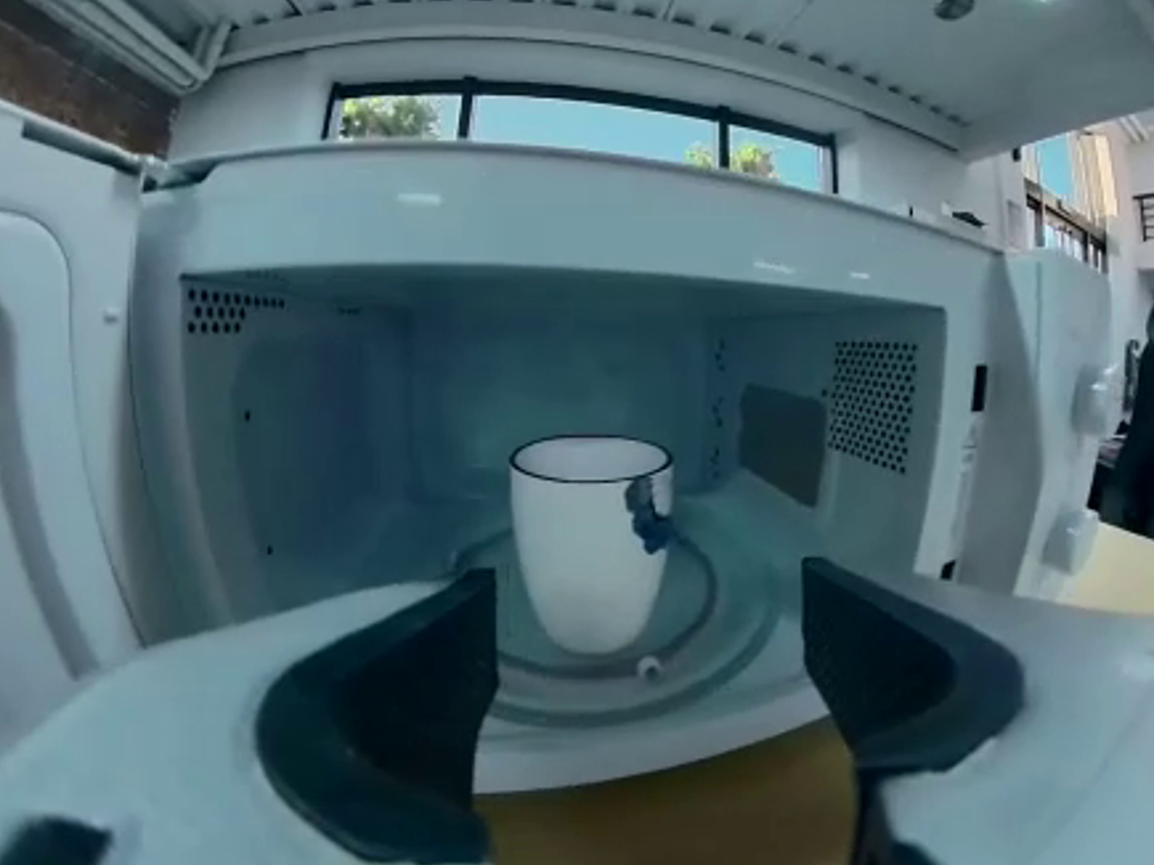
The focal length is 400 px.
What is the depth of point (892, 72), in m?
2.03
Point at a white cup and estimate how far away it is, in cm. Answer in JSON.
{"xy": [592, 542], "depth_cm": 15.8}
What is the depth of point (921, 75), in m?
1.97
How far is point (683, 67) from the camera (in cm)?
206.1
